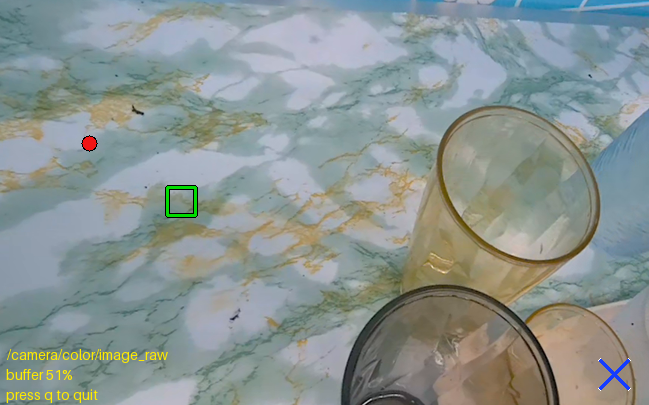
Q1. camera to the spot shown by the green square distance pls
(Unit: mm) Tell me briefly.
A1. Roughly 362 mm.

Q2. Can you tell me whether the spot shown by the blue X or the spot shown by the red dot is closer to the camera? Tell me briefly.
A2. The spot shown by the blue X, I think.

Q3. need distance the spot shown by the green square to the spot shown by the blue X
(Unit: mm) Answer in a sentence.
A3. My estimate is 288 mm.

